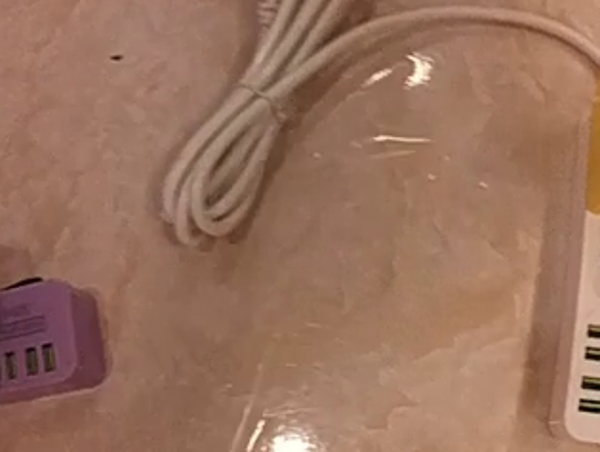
Query: How much extra depth does the spot at (193,75) have over the spot at (469,443), in cm? Return JSON.
Result: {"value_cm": 8}
Query: depth of the spot at (237,252)
Give it in cm. Return JSON.
Result: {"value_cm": 32}
Query: Tell me how far into the scene the spot at (16,428) sits, measured from the camera. Give it in cm. Return JSON.
Result: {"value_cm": 32}
Query: depth of the spot at (383,220)
Give it in cm. Return JSON.
Result: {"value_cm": 32}
Query: Now find how far the spot at (469,443) is from the spot at (383,220). Give it in cm. Return JSON.
Result: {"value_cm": 11}
Query: How far off is the spot at (460,88) from whoever took this picture, in cm? Return JSON.
Result: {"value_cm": 33}
